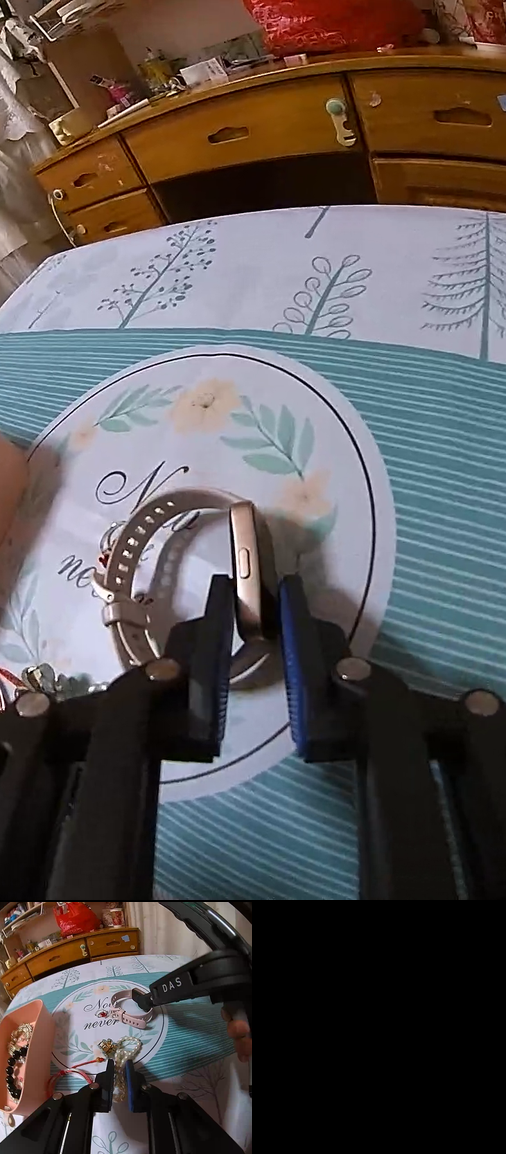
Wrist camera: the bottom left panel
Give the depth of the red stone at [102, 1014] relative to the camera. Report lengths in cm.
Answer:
17.3 cm
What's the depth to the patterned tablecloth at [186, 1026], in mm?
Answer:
161 mm
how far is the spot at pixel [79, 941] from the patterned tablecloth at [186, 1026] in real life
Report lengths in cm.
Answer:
79.3 cm
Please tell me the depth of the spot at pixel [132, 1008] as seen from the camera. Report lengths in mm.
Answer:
187 mm
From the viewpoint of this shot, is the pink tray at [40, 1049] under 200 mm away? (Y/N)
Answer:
Y
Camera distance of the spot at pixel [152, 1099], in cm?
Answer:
6.5 cm
